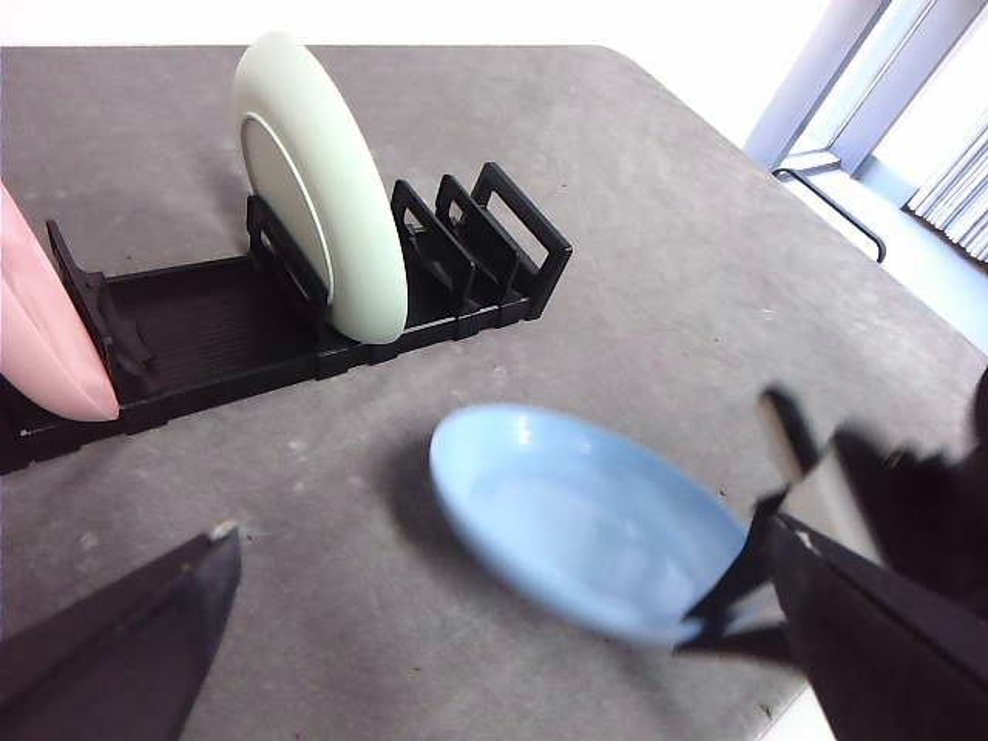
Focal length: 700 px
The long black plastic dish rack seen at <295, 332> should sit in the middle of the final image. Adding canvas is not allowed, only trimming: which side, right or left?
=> Right.
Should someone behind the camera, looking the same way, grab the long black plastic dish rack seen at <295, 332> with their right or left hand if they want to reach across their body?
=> Right.
